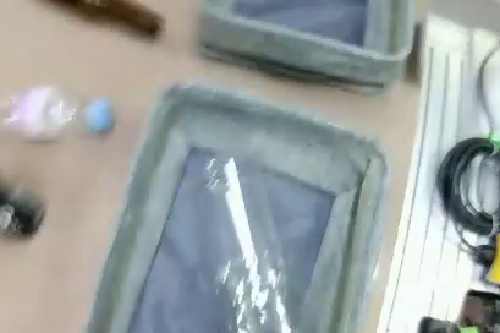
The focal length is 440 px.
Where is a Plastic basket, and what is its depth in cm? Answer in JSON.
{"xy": [275, 114], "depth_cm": 39.8}
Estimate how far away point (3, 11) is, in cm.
47.3
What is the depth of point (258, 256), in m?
0.441
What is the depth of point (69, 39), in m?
0.471
